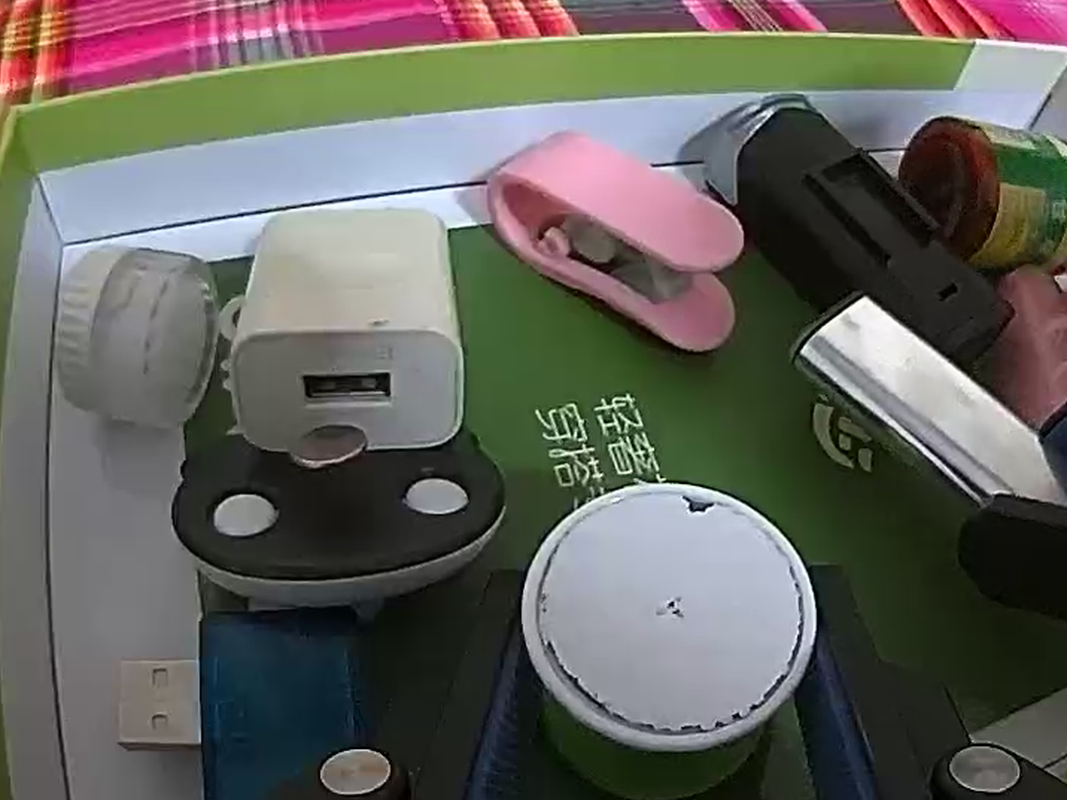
- If you measured the pink clip seen at [589, 216] with a tape, what would you get along its longest side?
Options: 6.9 cm | 4.6 cm
- 4.6 cm
- How wide is the pink clip seen at [589, 216], so I know how far to open the claw?
Options: 1.5 cm | 2.6 cm
- 2.6 cm
- What's the camera's distance to the pink clip seen at [589, 216]?
Options: 7.8 cm | 4.0 cm | 29.7 cm | 15.2 cm
- 15.2 cm
